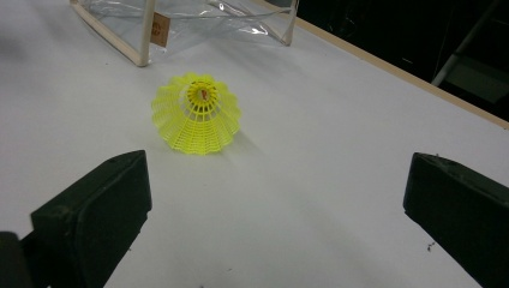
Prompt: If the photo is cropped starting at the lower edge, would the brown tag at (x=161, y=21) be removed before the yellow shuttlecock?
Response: no

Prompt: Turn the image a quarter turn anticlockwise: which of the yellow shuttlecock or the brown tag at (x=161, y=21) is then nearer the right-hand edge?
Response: the yellow shuttlecock

